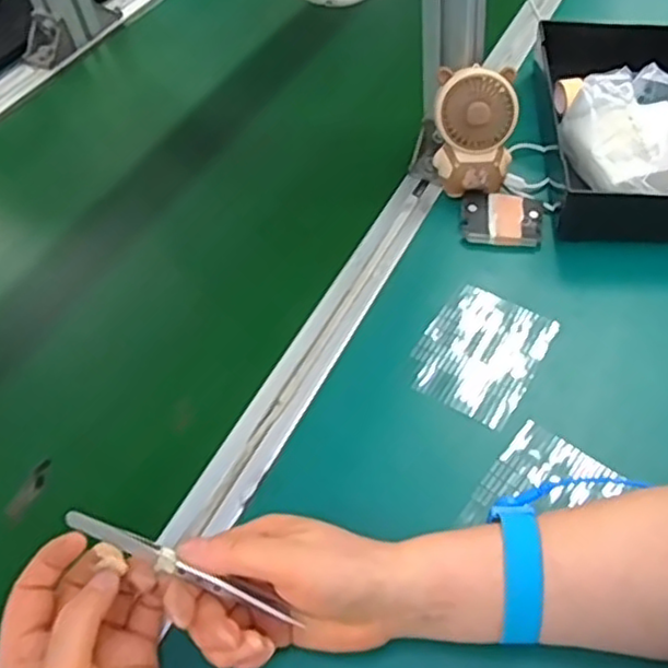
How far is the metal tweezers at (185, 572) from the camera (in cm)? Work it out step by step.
Edge pixels: (63, 518), (294, 615)
Physical size across the line of sight: about 12.9 cm
Apparent size = sqrt((294 - 63)^2 + (615 - 518)^2) = 251 px
Focal length: about 730 px
Depth = focal length * physical size / apparent size = 730 * 12.9 / 251 = 37.5 cm
